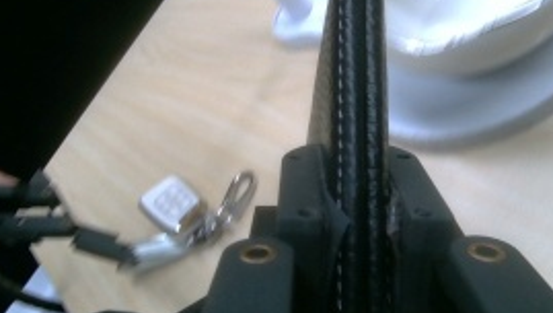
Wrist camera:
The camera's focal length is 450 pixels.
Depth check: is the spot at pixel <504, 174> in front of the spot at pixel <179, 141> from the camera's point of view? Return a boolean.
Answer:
true
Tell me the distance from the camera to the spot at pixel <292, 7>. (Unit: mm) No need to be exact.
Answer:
approximately 369mm
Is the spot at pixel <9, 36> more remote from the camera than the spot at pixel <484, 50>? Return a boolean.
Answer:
true
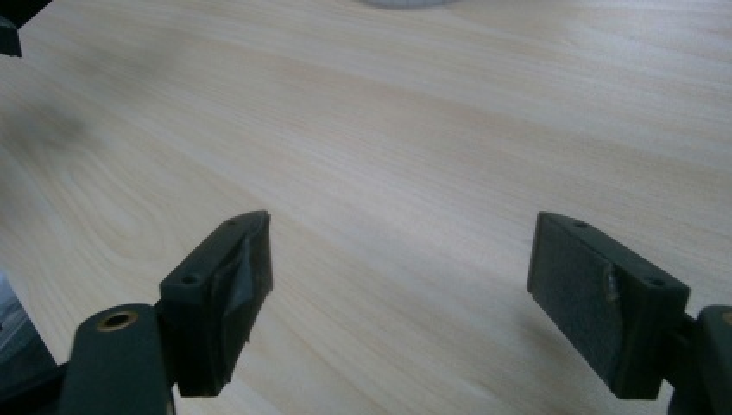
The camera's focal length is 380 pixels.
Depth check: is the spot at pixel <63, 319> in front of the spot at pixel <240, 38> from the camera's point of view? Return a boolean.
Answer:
true
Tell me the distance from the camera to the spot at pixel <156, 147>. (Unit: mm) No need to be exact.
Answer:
approximately 225mm
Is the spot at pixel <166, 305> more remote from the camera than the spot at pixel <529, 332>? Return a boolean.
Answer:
false
